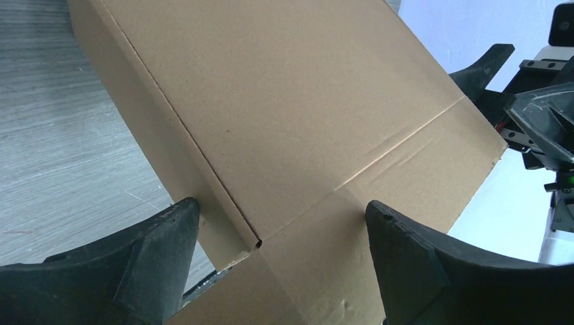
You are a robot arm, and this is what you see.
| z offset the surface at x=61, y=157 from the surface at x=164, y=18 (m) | 0.06 |
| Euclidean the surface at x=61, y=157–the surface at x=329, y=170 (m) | 0.20 |
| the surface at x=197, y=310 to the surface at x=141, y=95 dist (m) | 0.10 |
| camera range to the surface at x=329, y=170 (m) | 0.16 |
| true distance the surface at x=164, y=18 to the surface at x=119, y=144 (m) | 0.13 |
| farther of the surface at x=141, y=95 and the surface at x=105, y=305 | surface at x=141, y=95 |
